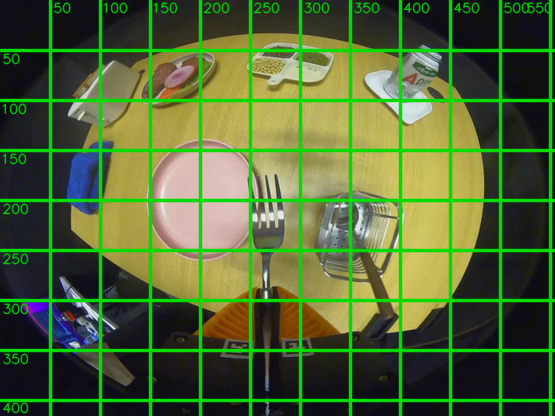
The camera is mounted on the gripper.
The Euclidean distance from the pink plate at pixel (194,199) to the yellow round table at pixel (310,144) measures 8.2 inches.
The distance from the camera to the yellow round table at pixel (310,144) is 10.7 inches.
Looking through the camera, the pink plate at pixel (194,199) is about 11.4 inches away.
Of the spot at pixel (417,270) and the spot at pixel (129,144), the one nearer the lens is the spot at pixel (417,270).
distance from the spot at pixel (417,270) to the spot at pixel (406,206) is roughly 5.2 inches
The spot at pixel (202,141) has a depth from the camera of 10.7 inches.
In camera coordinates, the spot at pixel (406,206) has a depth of 10.0 inches.
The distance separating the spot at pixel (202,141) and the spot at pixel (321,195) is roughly 8.3 inches.
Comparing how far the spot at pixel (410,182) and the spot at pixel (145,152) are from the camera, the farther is the spot at pixel (145,152).
